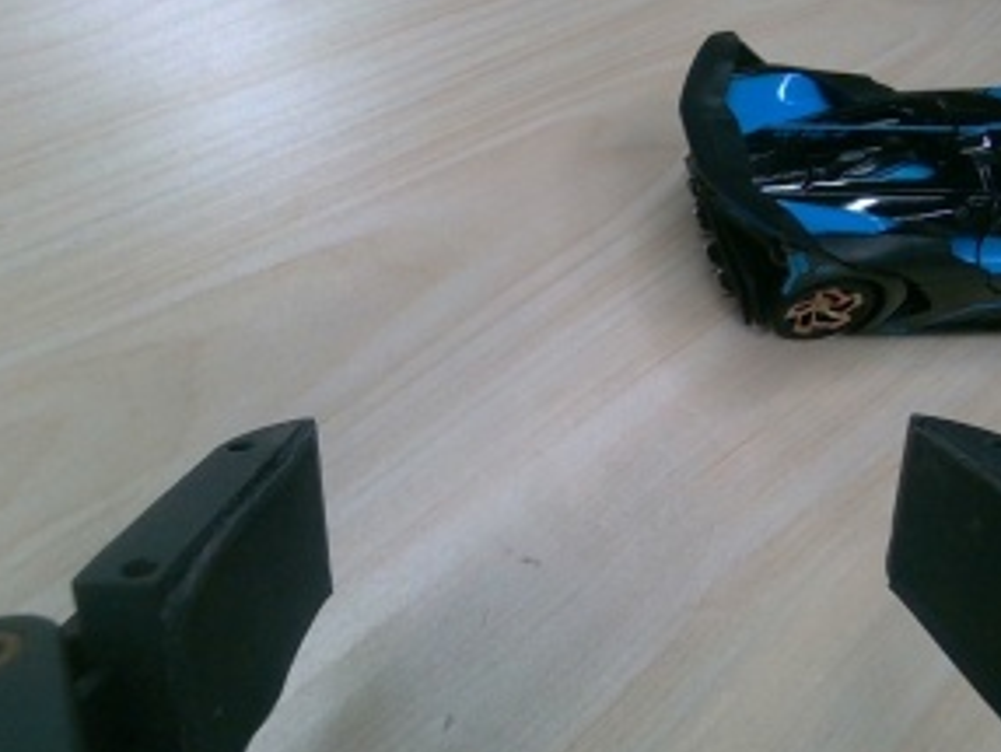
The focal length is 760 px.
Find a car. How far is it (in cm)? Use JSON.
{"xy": [964, 211], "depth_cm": 16.4}
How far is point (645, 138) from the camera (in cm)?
21.0
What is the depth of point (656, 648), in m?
0.138
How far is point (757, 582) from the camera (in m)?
0.147
